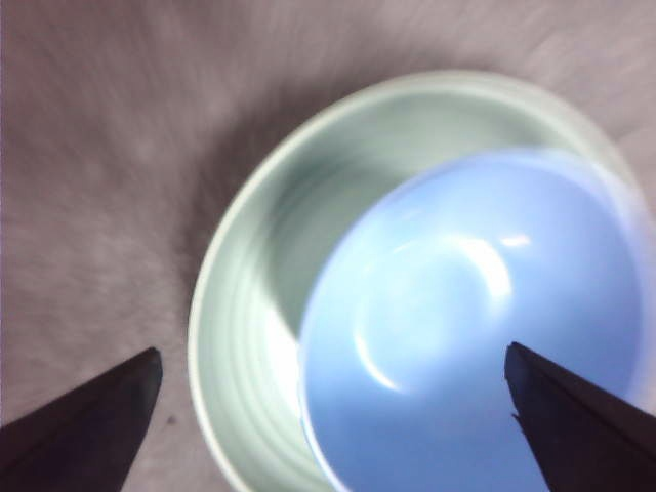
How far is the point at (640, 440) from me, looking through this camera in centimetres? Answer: 7.6
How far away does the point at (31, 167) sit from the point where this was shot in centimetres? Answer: 17.0
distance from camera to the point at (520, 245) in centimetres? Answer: 19.3
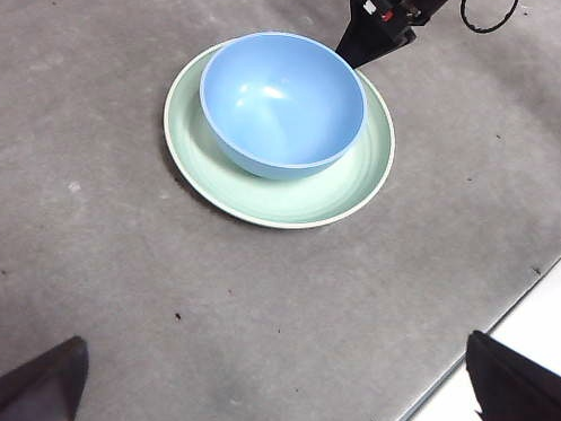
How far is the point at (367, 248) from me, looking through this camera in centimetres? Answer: 43.6
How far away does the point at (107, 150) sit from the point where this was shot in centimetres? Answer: 43.3
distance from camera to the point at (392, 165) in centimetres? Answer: 49.9
